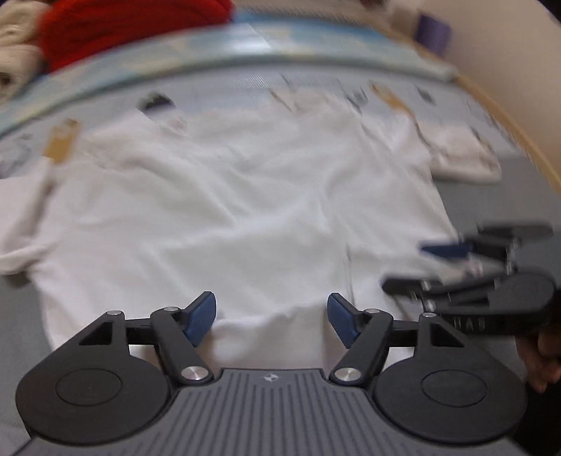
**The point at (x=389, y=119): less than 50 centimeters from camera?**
Yes.

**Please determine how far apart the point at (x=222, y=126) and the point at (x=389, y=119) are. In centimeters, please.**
Approximately 26.5 centimeters.

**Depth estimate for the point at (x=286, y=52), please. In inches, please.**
Approximately 18.1 inches.

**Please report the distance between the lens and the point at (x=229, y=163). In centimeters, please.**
Approximately 25.6 centimeters.

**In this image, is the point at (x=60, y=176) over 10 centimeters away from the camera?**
Yes.

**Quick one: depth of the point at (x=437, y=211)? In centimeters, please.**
Approximately 26.1 centimeters.

